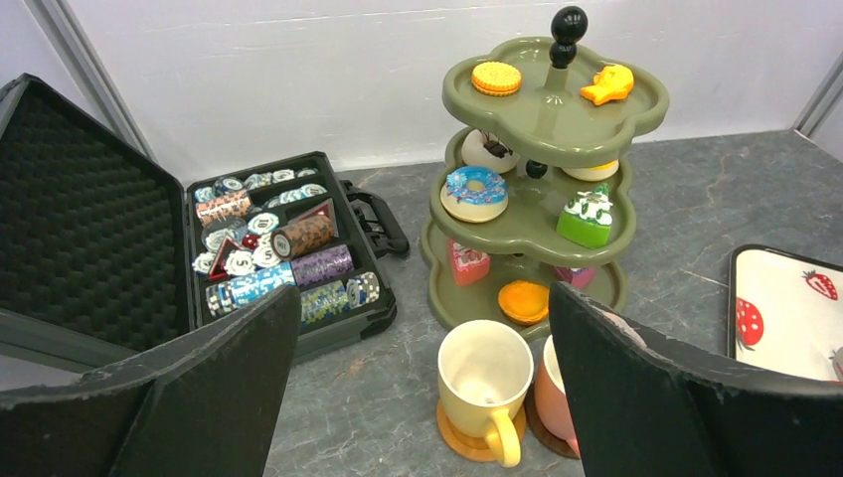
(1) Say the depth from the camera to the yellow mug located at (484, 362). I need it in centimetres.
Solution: The yellow mug located at (484, 362) sits about 41.2 centimetres away.
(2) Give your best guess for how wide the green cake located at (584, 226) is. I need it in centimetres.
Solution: 4.6 centimetres wide.
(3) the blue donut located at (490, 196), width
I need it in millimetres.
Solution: It's about 61 millimetres across.
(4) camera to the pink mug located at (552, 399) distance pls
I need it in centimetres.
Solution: The pink mug located at (552, 399) sits about 36.5 centimetres away.
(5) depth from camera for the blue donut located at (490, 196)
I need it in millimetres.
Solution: The depth is 431 millimetres.
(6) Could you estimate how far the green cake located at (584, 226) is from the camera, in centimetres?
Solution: It's about 40.9 centimetres away.
